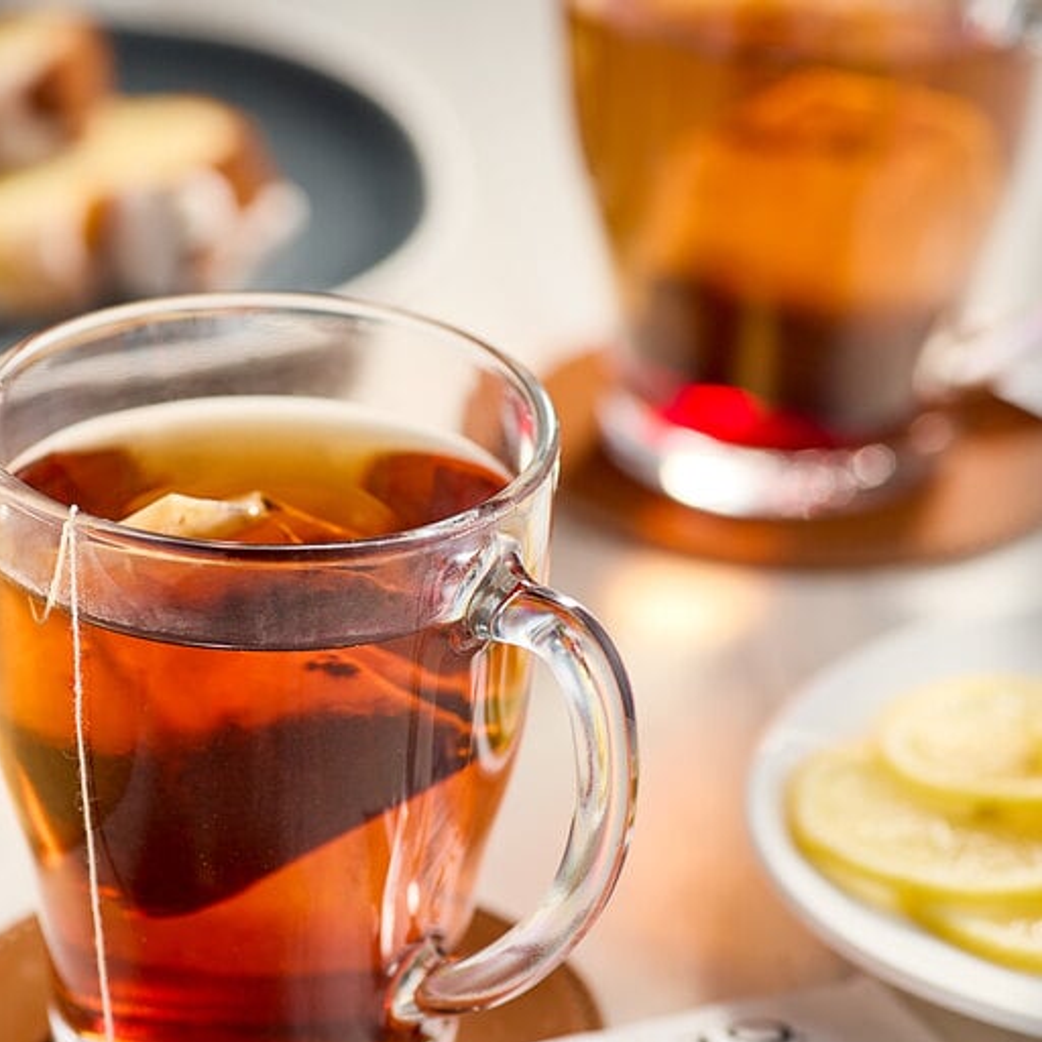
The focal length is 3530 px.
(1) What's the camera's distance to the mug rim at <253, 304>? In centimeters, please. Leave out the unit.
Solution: 54.5
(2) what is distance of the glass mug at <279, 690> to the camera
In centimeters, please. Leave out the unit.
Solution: 49.0
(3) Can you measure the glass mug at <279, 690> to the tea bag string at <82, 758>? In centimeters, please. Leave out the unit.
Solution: 3.2
